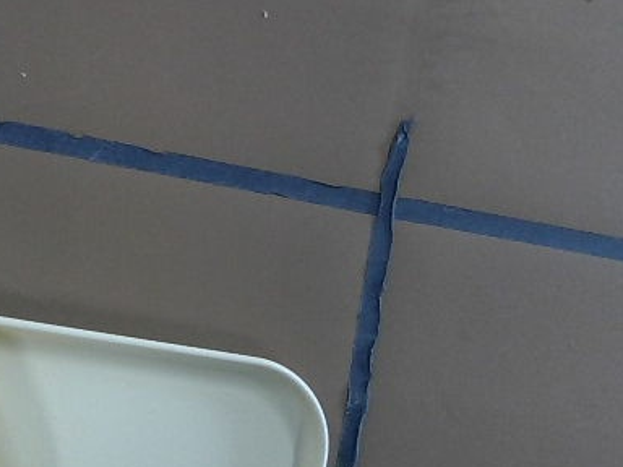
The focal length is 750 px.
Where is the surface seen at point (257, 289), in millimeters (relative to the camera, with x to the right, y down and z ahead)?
(-23, 24, 316)

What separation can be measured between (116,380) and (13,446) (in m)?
0.047

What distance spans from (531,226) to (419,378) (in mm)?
84

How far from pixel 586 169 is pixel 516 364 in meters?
0.093

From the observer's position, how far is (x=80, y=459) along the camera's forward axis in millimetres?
293

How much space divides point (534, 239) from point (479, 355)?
57 mm

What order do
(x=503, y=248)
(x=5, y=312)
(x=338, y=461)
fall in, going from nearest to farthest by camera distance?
(x=5, y=312) < (x=338, y=461) < (x=503, y=248)

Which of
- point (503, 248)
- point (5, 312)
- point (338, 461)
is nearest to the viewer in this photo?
point (5, 312)

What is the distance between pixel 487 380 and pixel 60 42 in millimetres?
231

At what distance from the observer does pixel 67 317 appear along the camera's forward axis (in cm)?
29.8

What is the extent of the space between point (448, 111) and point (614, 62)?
0.083 metres

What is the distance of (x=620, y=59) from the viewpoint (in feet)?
1.179

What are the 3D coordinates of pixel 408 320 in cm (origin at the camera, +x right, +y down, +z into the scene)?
(4.1, 3.7, 33.0)

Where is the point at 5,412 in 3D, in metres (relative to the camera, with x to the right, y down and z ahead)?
(-0.121, 0.071, 0.289)

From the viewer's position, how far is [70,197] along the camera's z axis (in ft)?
0.989

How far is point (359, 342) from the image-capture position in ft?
1.064

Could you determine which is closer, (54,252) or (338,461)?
(54,252)

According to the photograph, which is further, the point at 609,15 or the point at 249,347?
the point at 609,15

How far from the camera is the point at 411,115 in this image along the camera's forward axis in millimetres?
336

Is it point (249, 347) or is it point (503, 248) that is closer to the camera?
point (249, 347)

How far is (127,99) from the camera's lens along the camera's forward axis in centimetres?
30.9

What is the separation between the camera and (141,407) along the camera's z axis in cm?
30.0

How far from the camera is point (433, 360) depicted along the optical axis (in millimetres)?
331
